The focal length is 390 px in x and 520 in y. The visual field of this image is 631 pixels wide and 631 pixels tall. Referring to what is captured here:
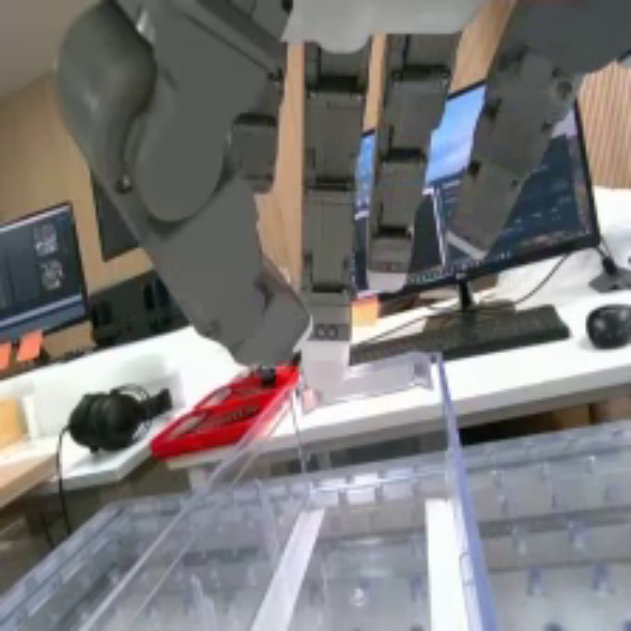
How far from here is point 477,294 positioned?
1.071 metres

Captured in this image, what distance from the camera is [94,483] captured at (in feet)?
2.233

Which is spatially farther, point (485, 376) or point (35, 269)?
point (35, 269)

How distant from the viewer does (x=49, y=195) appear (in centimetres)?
335.8

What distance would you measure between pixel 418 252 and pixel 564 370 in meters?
0.434

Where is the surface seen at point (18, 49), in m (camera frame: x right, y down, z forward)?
(-2.364, -1.567, 3.014)

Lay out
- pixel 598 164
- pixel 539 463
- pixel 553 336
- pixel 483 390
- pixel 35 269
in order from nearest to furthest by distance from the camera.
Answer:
pixel 539 463 < pixel 483 390 < pixel 553 336 < pixel 35 269 < pixel 598 164

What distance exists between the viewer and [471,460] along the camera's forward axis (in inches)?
9.89

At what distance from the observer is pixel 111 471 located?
0.674 meters

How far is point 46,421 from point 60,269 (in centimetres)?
45.9

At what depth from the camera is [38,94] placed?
330.0cm

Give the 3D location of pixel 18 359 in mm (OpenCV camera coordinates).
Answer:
(-1033, 116, 1311)

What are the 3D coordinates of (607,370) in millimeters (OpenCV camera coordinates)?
(363, 54, 483)

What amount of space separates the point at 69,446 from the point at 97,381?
0.141m

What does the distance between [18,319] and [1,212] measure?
2.960 meters

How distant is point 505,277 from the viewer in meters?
1.078

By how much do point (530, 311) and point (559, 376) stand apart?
27.6 centimetres

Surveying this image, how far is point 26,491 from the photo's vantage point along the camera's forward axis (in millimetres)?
738

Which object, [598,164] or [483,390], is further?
[598,164]

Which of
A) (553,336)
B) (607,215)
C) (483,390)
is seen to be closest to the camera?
(483,390)

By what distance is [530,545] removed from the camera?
0.184 meters

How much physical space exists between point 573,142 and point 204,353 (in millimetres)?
937
